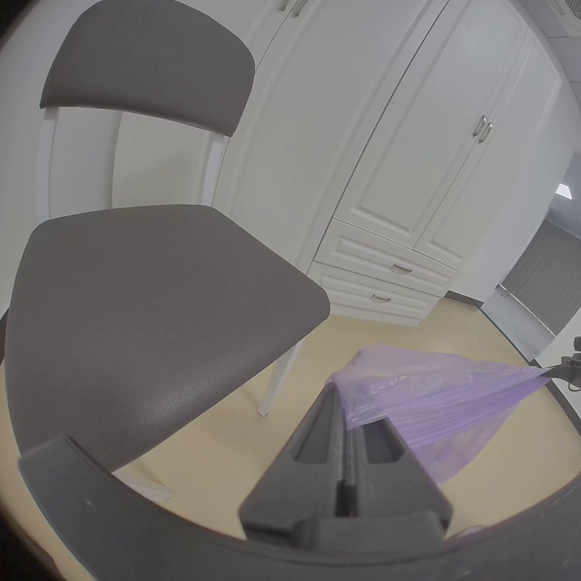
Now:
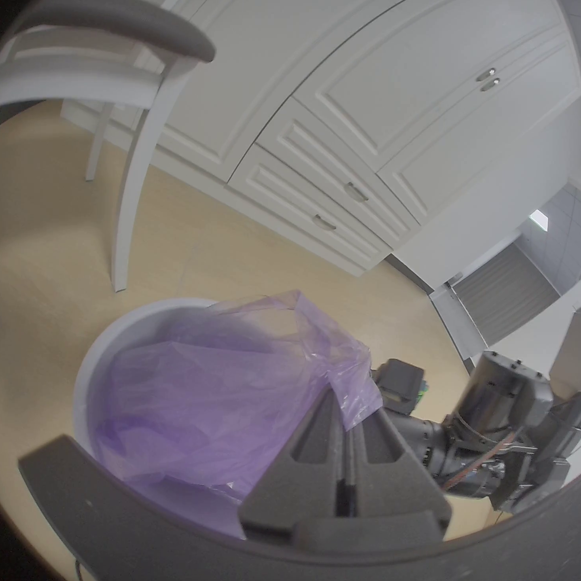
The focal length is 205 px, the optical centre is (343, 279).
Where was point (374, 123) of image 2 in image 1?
[402, 214]
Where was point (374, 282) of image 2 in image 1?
[430, 323]
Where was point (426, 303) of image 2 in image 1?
[479, 318]
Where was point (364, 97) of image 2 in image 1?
[388, 197]
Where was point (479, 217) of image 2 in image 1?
[505, 224]
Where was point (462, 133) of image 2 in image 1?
[473, 186]
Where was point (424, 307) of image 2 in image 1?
[479, 323]
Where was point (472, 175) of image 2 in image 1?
[490, 214]
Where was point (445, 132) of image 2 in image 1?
[459, 194]
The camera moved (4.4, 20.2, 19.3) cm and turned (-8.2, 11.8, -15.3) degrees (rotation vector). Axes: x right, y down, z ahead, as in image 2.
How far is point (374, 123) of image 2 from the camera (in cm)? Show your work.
Same point in image 1: (402, 214)
Lens distortion: too large to triangulate
Depth by eye ≈ 58.1 cm
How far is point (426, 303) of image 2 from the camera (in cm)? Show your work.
Same point in image 1: (479, 318)
Lens distortion: too large to triangulate
Depth by eye ≈ 213.6 cm
